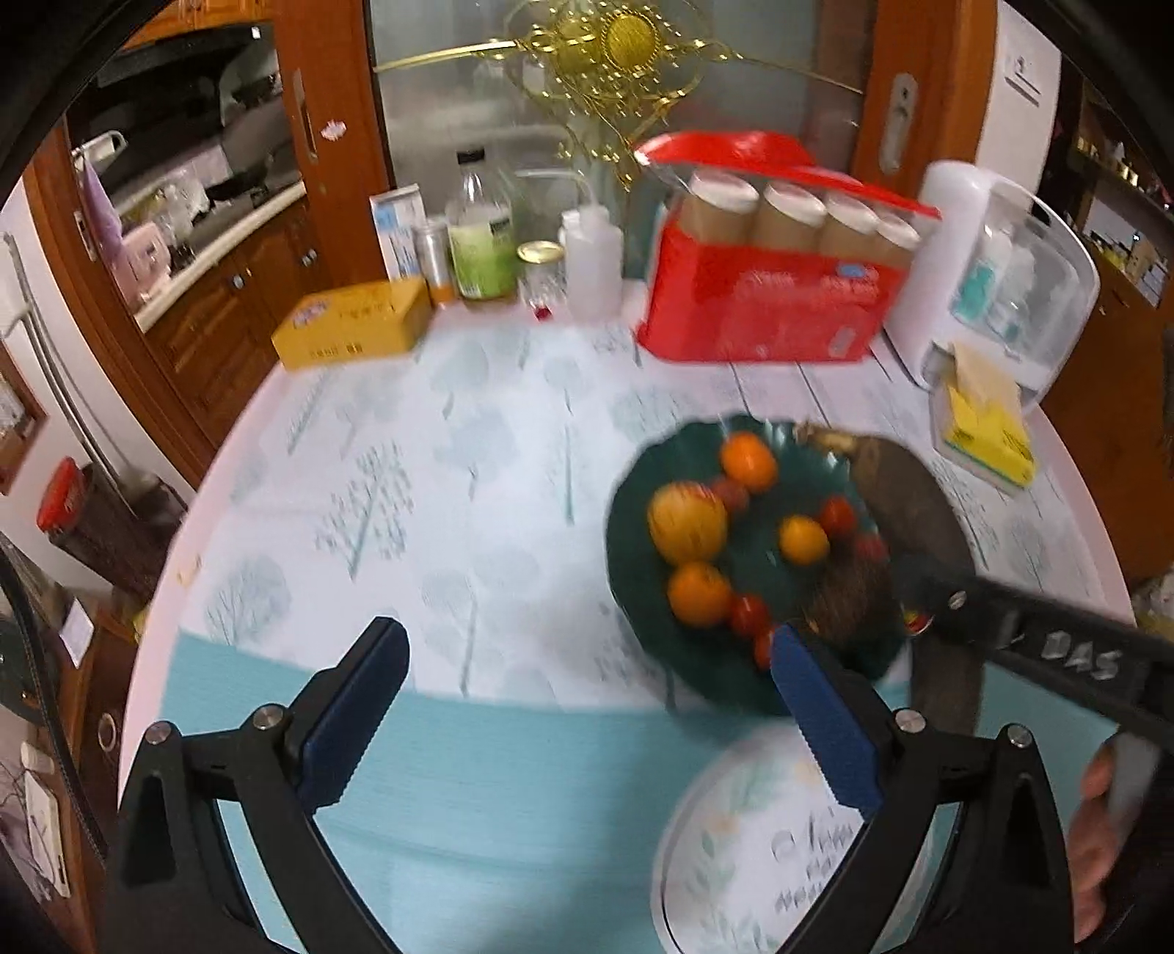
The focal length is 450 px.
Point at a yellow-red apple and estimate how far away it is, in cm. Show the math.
Pixel: (688, 523)
Endpoints: (648, 528), (728, 517)
Size in pixels = √((728 - 648)² + (528 - 517)²) = 81 px
Physical size ≈ 5.2 cm
Depth = focal length · physical size / size in pixels = 450 · 5.2 / 81 = 28.9 cm
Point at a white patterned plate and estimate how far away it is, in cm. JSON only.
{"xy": [756, 845], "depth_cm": 19.6}
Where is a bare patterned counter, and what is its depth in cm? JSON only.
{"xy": [441, 470], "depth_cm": 35.8}
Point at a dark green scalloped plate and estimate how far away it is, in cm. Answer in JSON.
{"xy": [639, 580], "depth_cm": 28.0}
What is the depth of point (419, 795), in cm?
21.5
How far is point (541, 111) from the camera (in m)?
0.393
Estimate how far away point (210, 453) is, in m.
0.962
